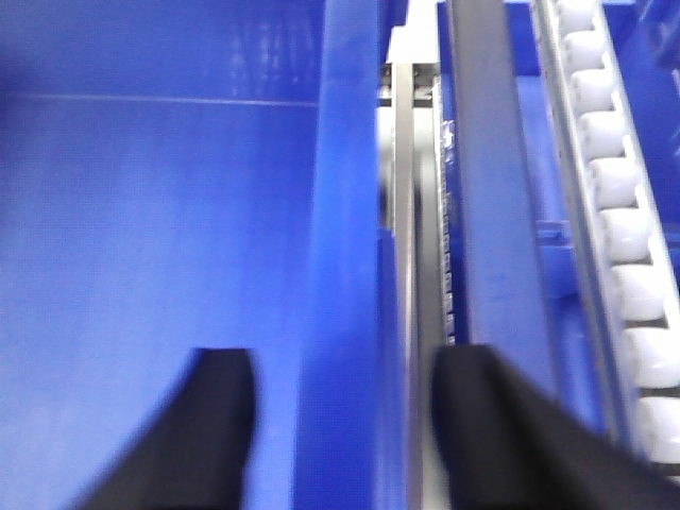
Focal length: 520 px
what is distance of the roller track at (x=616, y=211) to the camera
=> Around 31.0 centimetres.
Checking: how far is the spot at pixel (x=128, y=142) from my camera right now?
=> About 31.9 centimetres.
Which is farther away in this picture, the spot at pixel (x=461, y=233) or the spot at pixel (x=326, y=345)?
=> My answer is the spot at pixel (x=461, y=233).
